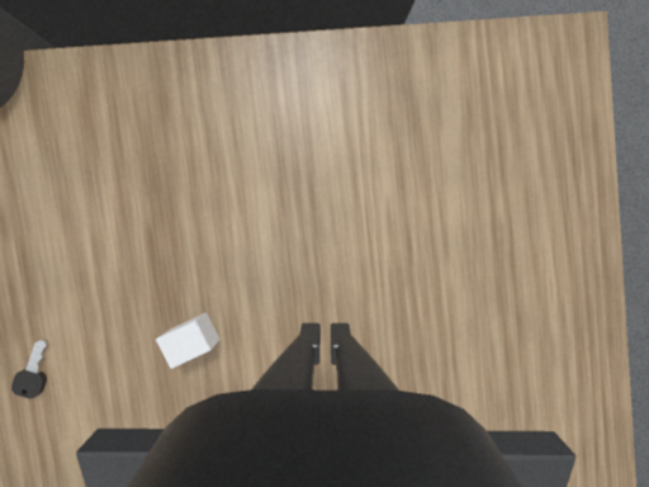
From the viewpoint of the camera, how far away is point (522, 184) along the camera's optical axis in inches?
8.06

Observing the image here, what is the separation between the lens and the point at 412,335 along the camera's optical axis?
204mm

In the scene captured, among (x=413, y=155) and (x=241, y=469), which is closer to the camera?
(x=241, y=469)

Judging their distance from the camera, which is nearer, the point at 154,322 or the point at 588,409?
the point at 154,322

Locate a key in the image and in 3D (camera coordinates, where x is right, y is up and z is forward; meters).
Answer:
(32, 374), at (-0.210, -0.094, 0.183)

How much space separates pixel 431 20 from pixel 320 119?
1.23m

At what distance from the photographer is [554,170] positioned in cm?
20.6

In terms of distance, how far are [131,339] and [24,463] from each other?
0.12 metres

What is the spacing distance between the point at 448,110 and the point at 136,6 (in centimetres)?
60.6

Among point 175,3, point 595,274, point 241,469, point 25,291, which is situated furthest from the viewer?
point 175,3

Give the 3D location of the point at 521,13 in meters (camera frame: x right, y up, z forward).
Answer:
(0.807, 0.942, 1.041)

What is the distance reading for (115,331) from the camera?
189mm

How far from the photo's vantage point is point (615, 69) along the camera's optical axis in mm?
1076

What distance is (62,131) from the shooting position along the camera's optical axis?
7.15 inches

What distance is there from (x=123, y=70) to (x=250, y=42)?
93 millimetres

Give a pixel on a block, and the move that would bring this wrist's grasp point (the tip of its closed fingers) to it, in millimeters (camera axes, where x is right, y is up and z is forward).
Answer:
(188,340), offset (-93, -28, 62)

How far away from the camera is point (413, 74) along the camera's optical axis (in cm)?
19.6

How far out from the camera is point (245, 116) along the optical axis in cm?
18.9

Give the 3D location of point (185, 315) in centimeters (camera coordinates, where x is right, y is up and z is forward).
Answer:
(-10.5, -5.4, 19.2)
